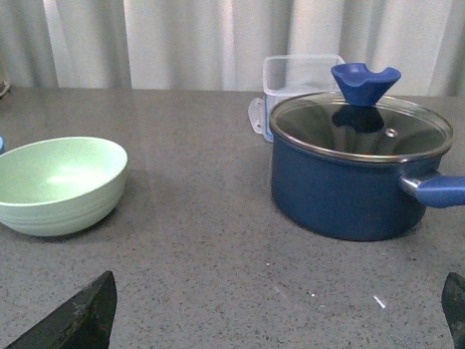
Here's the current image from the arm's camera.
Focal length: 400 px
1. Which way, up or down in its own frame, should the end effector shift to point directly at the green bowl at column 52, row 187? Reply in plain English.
In gripper coordinates, pointing straight at the green bowl at column 52, row 187 requires the gripper to move down.
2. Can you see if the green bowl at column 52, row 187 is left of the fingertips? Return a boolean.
True
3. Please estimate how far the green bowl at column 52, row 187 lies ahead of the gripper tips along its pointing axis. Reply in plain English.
Along where the gripper points, the separation between its tips and the green bowl at column 52, row 187 is 11.8 in.
